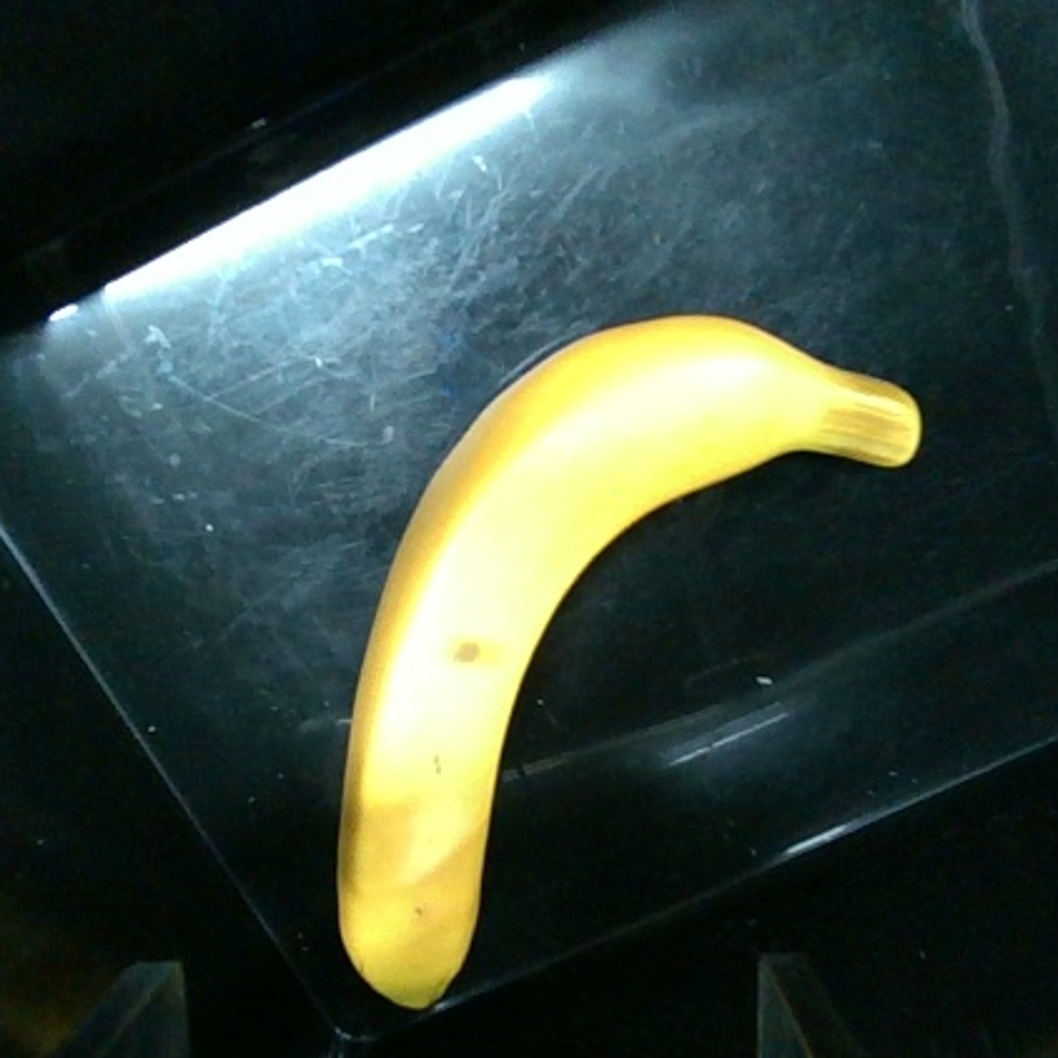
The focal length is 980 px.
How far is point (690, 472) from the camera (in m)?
0.202
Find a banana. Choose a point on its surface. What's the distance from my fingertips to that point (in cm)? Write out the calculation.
Where the fingertips would meet: pixel (478, 980), depth: about 16.4 cm
Banana: pixel (650, 412), depth: about 19.6 cm
Ahead = object depth - fingertip depth = 19.6 - 16.4 = 3.2 cm
Right of the fingertips: about 3.3 cm
Down from the fingertips: about -10.3 cm
Total distance = sqrt(ahead^2 + right^2 + down^2) = sqrt(3.2^2 + 3.3^2 + (-10.3)^2) = 11.3 cm
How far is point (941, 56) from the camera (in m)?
0.211
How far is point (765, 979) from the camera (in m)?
0.141
